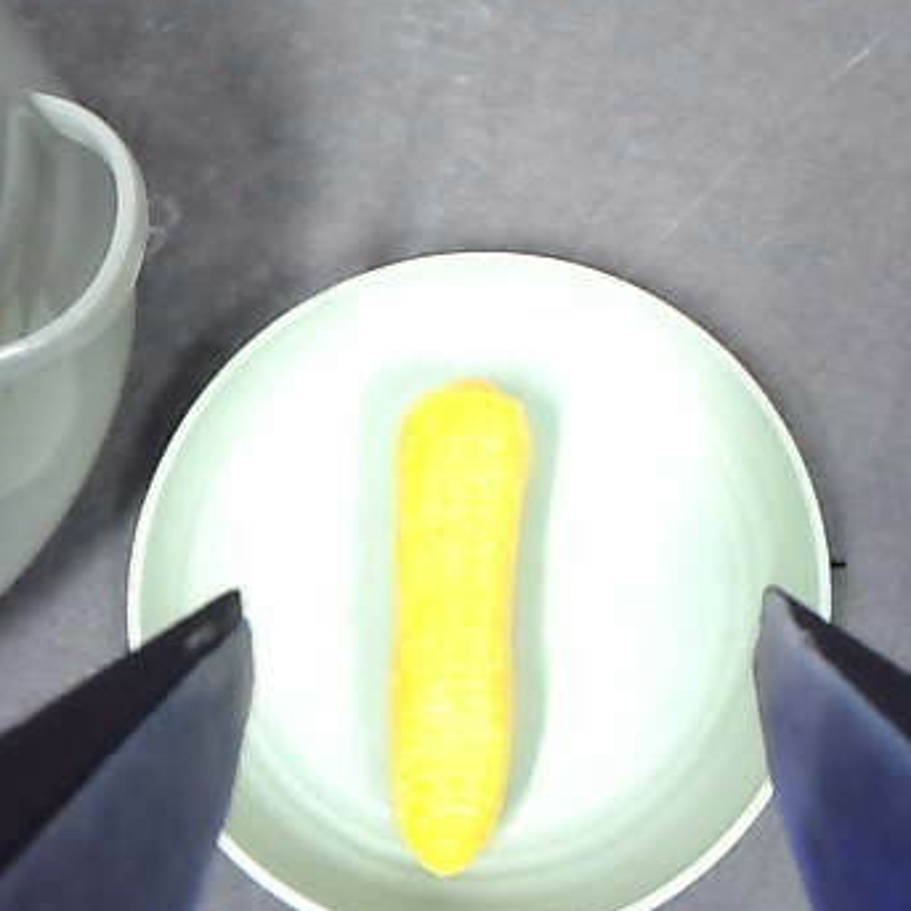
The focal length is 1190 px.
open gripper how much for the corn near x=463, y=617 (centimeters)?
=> 3.5 centimeters.
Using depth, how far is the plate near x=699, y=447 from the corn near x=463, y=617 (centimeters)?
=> 9.5 centimeters.
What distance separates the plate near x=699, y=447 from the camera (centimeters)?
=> 36.9 centimeters.
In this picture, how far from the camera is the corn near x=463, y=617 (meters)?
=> 0.324 meters.
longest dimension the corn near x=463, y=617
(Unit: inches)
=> 5.3 inches.
